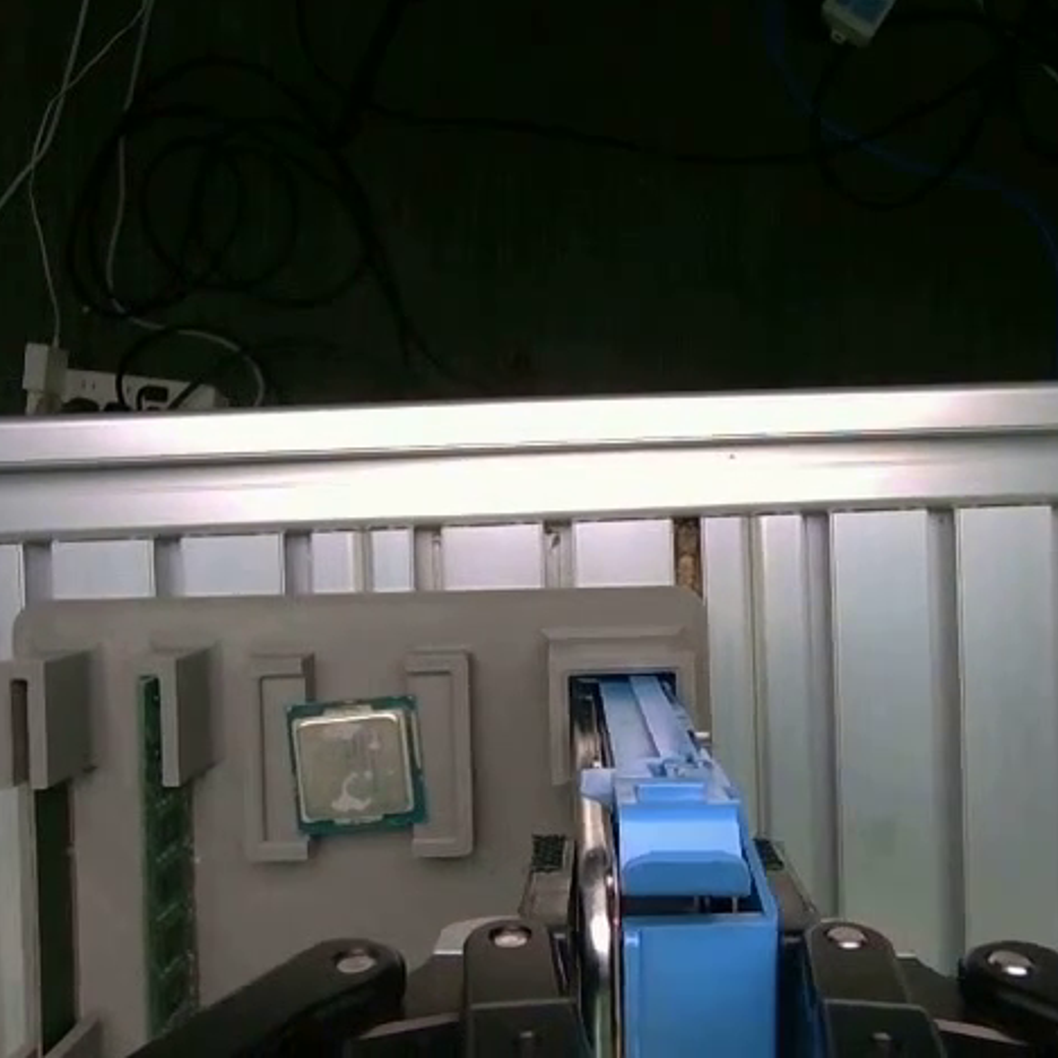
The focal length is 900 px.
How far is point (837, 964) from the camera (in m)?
0.10
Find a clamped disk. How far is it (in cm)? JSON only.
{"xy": [683, 866], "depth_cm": 11.8}
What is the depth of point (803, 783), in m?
0.28
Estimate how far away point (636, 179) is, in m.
1.11
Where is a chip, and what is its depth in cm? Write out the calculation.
Location: (351, 765)
Edge pixels: (293, 772), (421, 759)
Apparent size = sqrt((421 - 293)**2 + (772 - 759)**2) = 129 px
Real size ~ 3.7 cm
Distance = focal length * real size / apparent size = 900 * 3.7 / 129 = 25.8 cm
